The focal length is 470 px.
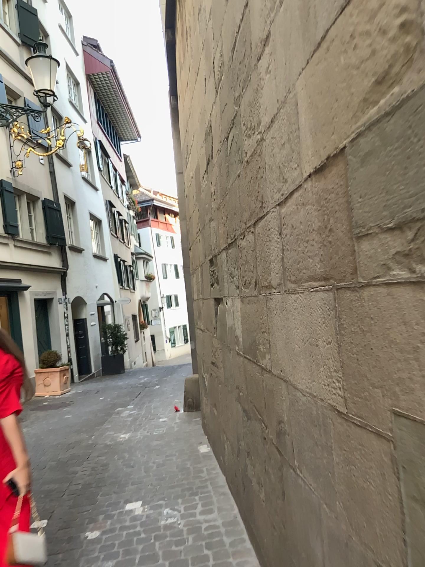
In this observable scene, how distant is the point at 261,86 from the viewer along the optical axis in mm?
1679

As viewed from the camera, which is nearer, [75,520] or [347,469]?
[347,469]

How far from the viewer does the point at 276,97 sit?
4.89 ft

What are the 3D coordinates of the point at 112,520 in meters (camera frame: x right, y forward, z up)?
(-0.64, 3.05, -1.57)

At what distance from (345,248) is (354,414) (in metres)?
0.37

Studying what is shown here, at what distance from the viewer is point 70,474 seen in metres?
4.09

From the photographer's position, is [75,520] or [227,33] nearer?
[227,33]

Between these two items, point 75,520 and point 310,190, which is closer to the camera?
point 310,190

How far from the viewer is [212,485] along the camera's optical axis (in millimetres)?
3398

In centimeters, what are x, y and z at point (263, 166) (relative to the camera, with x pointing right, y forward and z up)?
(19, 174, 41)

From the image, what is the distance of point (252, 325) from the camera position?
6.90ft

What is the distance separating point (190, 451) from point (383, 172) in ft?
12.7

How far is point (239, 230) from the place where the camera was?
7.53ft

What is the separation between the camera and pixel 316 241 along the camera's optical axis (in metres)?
1.23

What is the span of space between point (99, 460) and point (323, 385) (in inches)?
144

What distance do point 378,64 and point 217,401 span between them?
3.11 metres

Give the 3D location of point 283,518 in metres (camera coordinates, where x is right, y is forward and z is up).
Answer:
(0.27, 1.77, -0.90)

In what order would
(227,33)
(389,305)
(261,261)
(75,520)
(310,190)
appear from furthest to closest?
(75,520) → (227,33) → (261,261) → (310,190) → (389,305)

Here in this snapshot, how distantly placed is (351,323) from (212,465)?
10.3ft

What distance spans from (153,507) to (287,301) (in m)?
2.26

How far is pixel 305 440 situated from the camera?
144 centimetres

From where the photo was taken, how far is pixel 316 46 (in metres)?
1.14

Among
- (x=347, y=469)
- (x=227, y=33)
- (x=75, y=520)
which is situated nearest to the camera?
(x=347, y=469)
